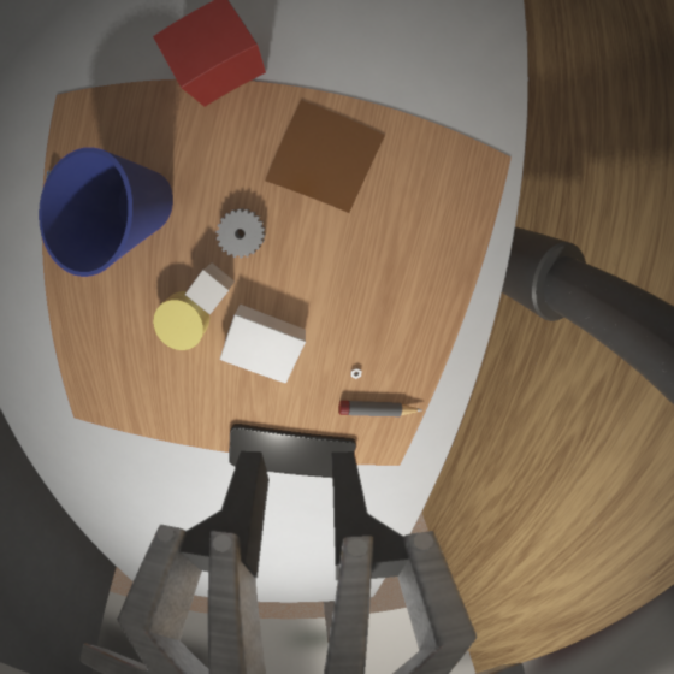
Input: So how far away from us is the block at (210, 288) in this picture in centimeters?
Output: 22.8 cm.
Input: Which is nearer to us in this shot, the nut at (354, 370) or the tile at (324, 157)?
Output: The tile.
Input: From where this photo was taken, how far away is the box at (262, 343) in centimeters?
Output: 25.6 cm.
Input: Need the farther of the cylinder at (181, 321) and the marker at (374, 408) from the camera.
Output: The marker.
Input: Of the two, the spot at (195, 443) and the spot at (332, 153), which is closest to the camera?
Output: The spot at (332, 153).
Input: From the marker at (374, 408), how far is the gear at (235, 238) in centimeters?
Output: 21.0 cm.
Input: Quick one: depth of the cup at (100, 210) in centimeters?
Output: 18.4 cm.
